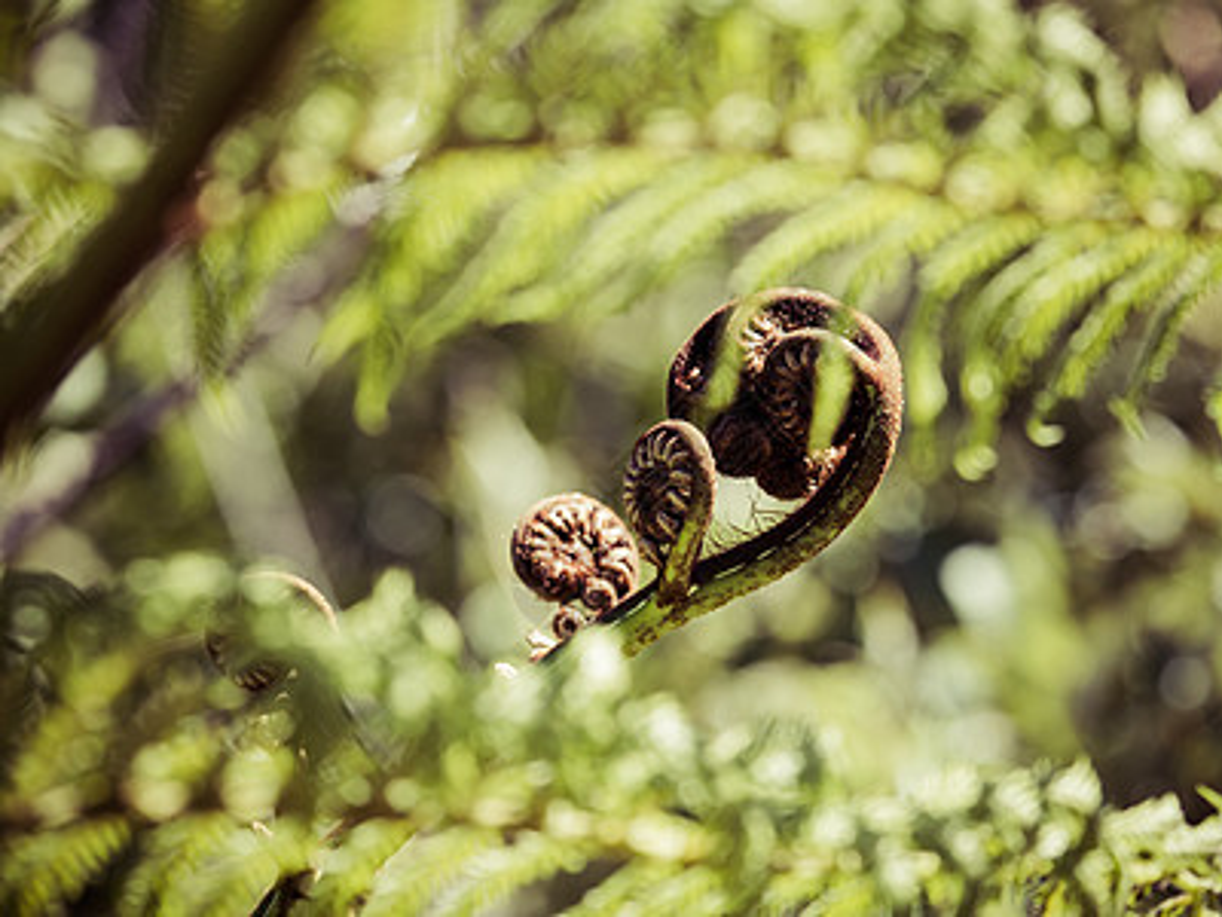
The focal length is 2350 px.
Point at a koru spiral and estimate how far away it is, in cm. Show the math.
Pixel: (734, 438)
Edges: (533, 640), (881, 328)
Size in pixels = sqrt((881 - 533)^2 + (640 - 328)^2) = 467 px
True size: about 8.5 cm
Depth = focal length * true size / size in pixels = 2350 * 8.5 / 467 = 42.8 cm
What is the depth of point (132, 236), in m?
0.362
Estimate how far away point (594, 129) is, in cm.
55.5
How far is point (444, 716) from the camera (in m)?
0.409
